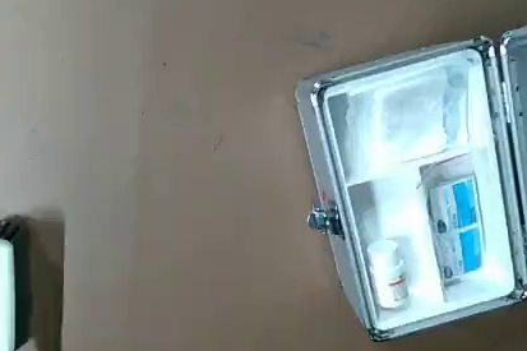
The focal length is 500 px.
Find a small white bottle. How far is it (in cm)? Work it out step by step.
Position in the image: (387, 264)
Opposite edges: (382, 241), (394, 308)
Size in the image = √((394 − 382)² + (308 − 241)²) = 68 px
Physical size ≈ 6.6 cm
Depth = focal length × physical size ÷ size in the image = 500 × 6.6 ÷ 68 = 48.5 cm
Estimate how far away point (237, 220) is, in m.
0.554
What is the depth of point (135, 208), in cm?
54.4
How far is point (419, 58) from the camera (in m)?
0.418
